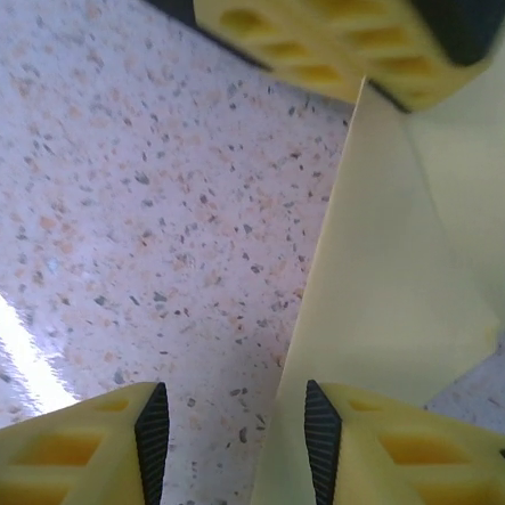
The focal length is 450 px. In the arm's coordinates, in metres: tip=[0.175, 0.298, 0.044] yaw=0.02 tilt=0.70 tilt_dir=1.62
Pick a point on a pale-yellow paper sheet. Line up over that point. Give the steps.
Pale-yellow paper sheet: at (461, 212)
Going straight down, the gripper lands at: (240, 390)
Offset right in the image: about 0.067 m
Offset up in the image: about 0.051 m
Image right, in the arm's axes = (cos(yaw), sin(yaw)) = (cos(0.02), sin(0.02)) = (1.000, 0.020)
Image up, in the arm's axes = (-sin(yaw), cos(yaw)) = (-0.020, 1.000)
Move = offset right * image right + offset up * image up = 0.067 * (1.000, 0.020) + 0.051 * (-0.020, 1.000) = (0.066, 0.052) m
Target = tip + move = (0.175, 0.298) + (0.066, 0.052) = (0.241, 0.350) m
Distance to move = sqrt(0.066^2 + 0.052^2) = 0.084 m
Lined up before moving (within 0.02 m)? 0.084 >= 0.02, so no
